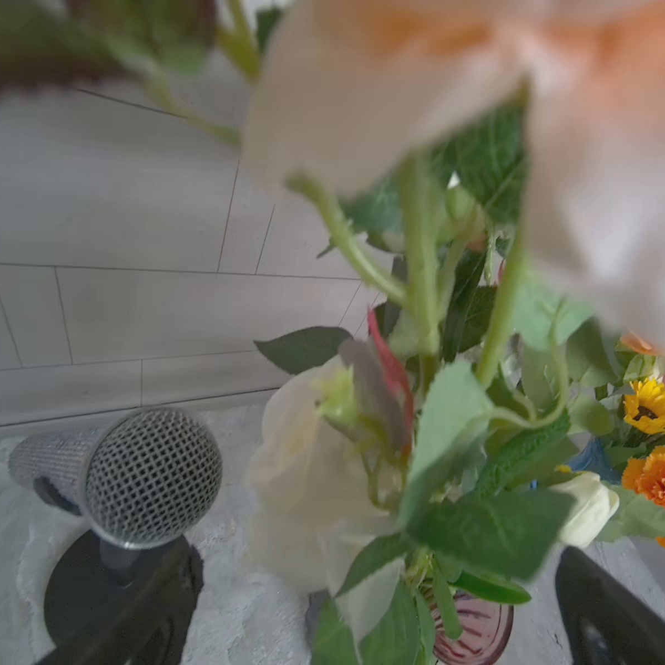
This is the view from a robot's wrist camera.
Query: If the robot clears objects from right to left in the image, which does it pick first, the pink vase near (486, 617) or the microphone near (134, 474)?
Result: The pink vase.
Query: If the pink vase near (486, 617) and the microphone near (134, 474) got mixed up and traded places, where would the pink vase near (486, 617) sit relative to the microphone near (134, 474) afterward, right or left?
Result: Left.
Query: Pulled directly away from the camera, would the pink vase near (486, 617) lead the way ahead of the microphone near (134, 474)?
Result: Yes.
